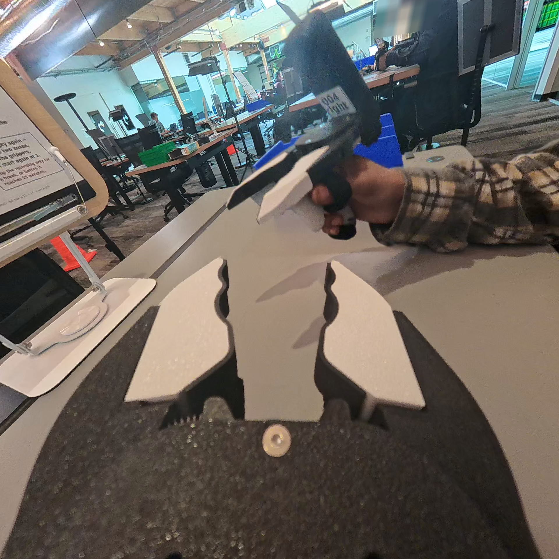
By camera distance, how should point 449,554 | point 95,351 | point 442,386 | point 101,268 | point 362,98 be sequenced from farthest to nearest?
point 101,268 > point 95,351 > point 362,98 > point 442,386 > point 449,554

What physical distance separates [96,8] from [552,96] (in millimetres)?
6374

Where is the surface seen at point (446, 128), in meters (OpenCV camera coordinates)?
(1.218, -1.099, 1.711)

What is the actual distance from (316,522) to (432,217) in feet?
0.971

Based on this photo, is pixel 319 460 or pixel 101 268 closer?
pixel 319 460

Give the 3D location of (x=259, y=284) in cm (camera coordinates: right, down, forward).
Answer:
(-3.0, 0.8, 35.4)

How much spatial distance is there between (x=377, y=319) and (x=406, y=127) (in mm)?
2258

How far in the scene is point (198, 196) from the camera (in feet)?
11.968

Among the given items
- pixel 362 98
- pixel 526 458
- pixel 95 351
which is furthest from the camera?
pixel 95 351

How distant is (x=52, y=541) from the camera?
0.124ft

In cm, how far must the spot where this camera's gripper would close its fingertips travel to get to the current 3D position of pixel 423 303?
19.3

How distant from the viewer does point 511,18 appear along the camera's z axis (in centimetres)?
105.5

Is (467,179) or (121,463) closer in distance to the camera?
(121,463)

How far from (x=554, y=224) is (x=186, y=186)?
4.912 meters

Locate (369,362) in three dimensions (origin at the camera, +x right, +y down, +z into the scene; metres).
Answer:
(0.027, 0.025, 0.071)

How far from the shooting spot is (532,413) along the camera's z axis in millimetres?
162

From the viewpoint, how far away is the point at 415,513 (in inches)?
1.60

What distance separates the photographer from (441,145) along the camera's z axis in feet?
8.166

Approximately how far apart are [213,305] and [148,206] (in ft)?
15.316

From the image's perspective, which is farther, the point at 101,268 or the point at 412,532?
the point at 101,268

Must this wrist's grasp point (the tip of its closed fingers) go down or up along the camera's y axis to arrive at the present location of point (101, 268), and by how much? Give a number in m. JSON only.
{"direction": "up", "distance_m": 0.108}

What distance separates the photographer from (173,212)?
3.389 meters

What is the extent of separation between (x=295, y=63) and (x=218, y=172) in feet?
16.397

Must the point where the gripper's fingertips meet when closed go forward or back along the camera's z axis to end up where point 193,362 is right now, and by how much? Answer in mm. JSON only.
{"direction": "back", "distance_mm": 74}

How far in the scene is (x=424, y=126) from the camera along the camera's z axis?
1.692m

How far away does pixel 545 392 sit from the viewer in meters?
0.168

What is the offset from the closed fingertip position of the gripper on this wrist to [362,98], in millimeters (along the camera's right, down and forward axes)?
(81, -164, 82)
